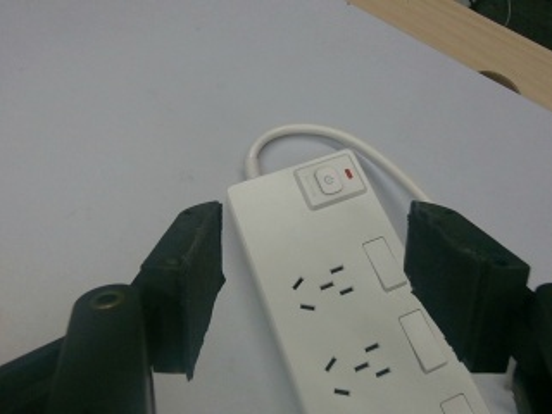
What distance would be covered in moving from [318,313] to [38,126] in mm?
231

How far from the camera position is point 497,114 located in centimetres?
28.3

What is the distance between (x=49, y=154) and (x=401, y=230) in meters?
0.241

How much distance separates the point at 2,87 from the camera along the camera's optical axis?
27.9 cm

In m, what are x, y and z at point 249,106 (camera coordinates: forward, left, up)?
(0.279, 0.020, 0.075)

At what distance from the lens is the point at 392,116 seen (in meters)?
0.279

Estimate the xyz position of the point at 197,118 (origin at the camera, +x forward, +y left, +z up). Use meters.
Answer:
(0.273, 0.057, 0.065)

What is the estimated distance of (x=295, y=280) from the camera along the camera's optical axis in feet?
0.665

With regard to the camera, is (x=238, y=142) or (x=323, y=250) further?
(x=238, y=142)

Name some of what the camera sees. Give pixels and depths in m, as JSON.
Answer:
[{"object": "strip", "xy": [347, 285], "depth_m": 0.202}]

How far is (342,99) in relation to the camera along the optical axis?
28.4 cm

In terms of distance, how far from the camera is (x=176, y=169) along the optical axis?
25.4cm

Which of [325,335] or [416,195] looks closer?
[325,335]

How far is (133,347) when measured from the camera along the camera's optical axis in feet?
0.187

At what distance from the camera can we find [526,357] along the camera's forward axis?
0.217ft

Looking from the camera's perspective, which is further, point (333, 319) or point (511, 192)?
point (511, 192)

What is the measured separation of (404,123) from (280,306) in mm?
168

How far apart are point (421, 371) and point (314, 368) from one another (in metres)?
0.054
